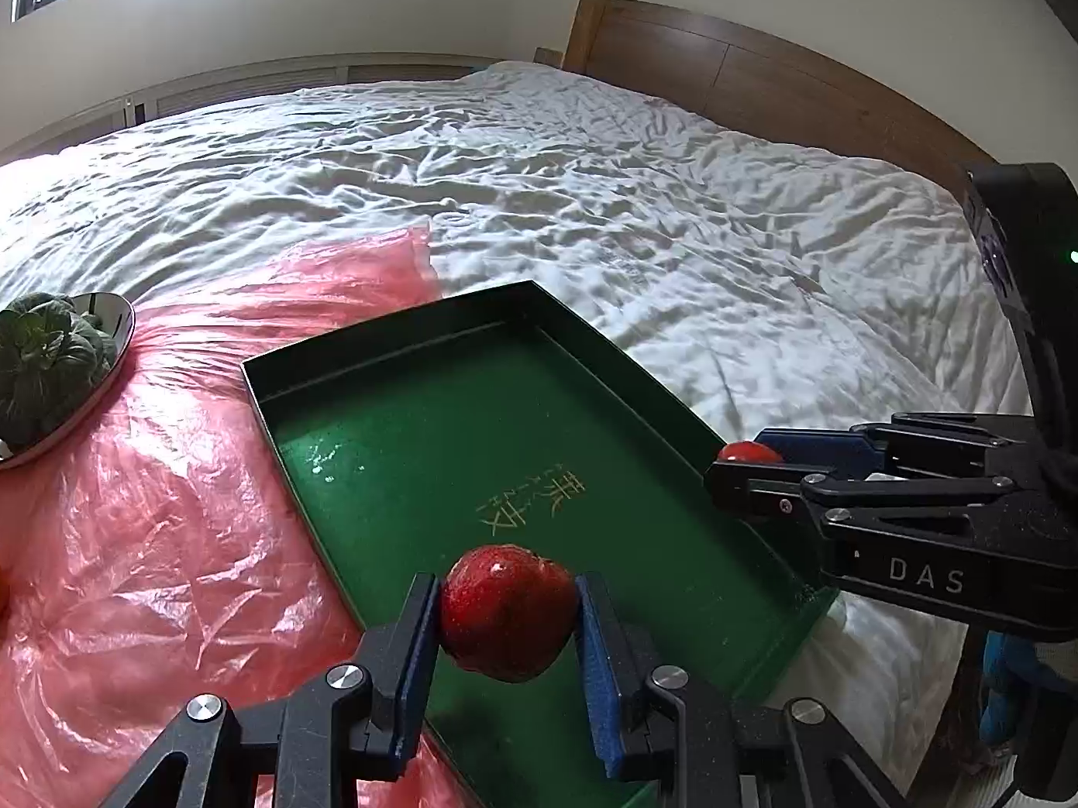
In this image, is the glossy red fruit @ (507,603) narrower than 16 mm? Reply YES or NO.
NO
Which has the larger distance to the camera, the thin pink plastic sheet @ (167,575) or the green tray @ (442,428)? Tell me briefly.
The green tray, by depth.
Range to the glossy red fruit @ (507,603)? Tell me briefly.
Depth: 99 mm.
